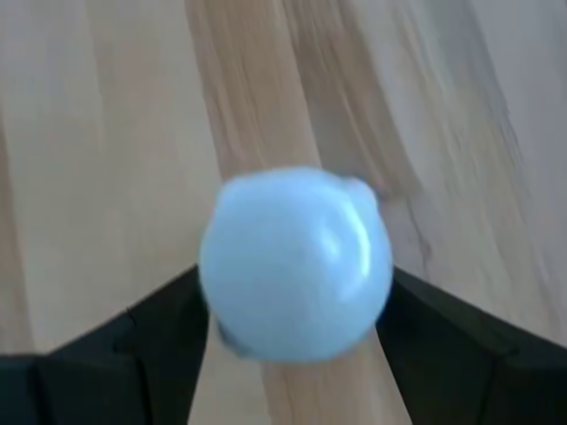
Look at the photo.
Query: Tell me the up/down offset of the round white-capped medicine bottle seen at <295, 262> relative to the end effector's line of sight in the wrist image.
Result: Up 21 millimetres.
